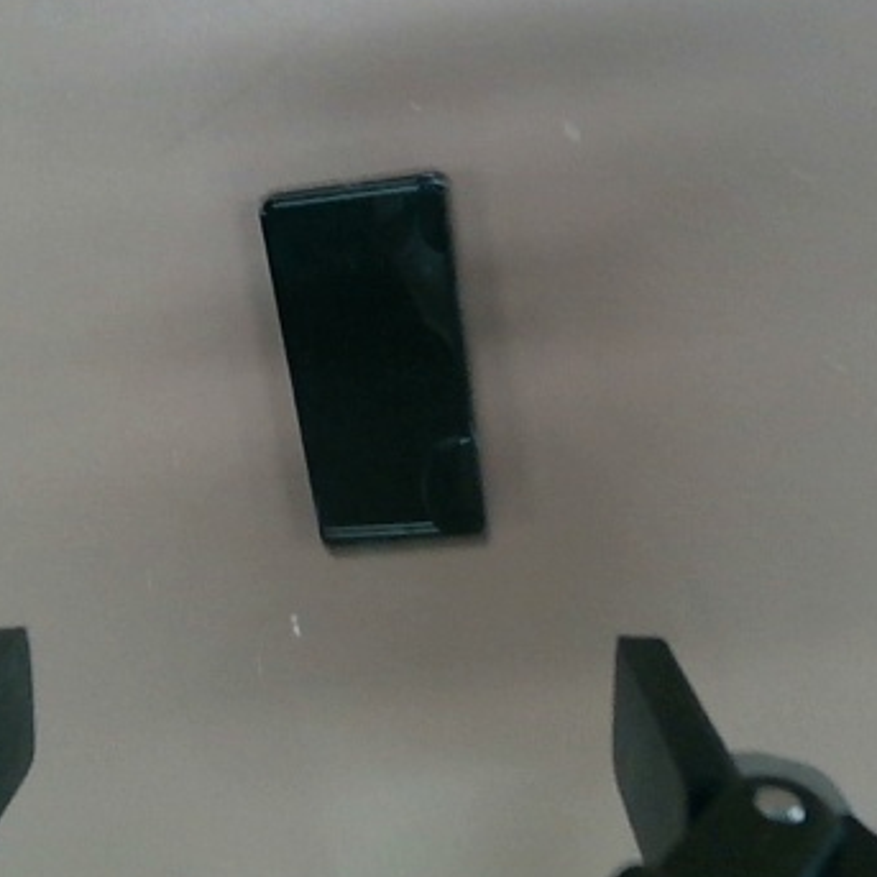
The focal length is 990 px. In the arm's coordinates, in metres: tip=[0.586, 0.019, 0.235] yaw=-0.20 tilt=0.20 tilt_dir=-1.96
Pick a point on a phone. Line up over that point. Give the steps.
Phone: at (359, 254)
Spot straight below the gripper: (385, 267)
Error right in the image ≈ -0.010 m
Error up in the image ≈ 0.005 m
Image right, in the arm's axes = (cos(yaw), sin(yaw)) = (cos(-0.20), sin(-0.20)) = (0.980, -0.199)
Image up, in the arm's axes = (-sin(yaw), cos(yaw)) = (0.199, 0.980)
Move = error right * image right + error up * image up = -0.010 * (0.980, -0.199) + 0.005 * (0.199, 0.980) = (-0.009, 0.007) m
New position = tip + move = (0.586, 0.019) + (-0.009, 0.007) = (0.577, 0.026) m
Length of the move = sqrt((-0.009)^2 + 0.007^2) = 0.011 m
Lined up already (within 0.02 m)? 0.011 < 0.02, so yes
